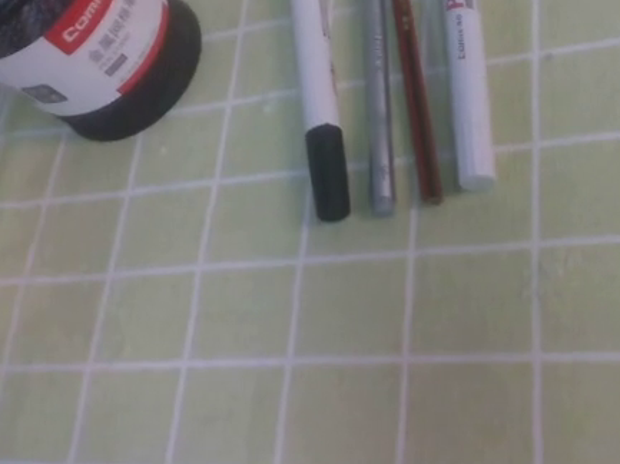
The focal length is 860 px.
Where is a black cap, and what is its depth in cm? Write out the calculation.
Location: (324, 138)
Opposite edges: (322, 125), (334, 220)
Apparent span = √((334 − 322)² + (220 − 125)²) = 96 px
Actual span ≈ 4.0 cm
Distance = focal length × actual span / apparent span = 860 × 4.0 / 96 = 35.8 cm
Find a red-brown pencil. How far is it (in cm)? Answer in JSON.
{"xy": [407, 36], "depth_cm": 37.1}
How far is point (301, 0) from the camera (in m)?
0.392
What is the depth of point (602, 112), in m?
0.323
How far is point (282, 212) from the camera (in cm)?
36.3
